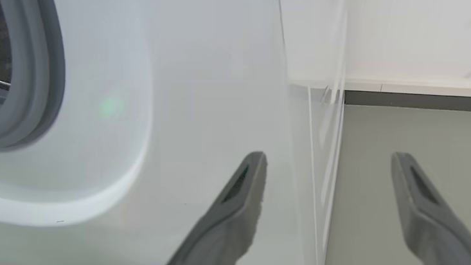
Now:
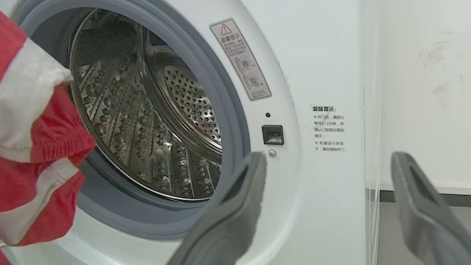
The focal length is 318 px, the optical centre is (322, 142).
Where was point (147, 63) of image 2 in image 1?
out of view
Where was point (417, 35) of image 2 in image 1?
out of view
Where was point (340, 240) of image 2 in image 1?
[246, 145]
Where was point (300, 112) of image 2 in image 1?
out of view
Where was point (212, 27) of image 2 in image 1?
out of view
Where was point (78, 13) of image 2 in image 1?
out of view
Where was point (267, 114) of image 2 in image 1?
out of view
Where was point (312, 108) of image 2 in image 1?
out of view
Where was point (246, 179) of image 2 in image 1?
on the gripper
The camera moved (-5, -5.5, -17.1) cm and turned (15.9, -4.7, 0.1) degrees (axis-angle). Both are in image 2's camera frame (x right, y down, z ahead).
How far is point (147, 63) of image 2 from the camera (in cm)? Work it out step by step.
Match in image 1: out of view, so can't triangulate
Depth ≈ 72.6 cm
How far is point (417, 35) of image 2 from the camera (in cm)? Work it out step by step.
Match in image 1: out of view, so can't triangulate
Depth ≈ 80.6 cm
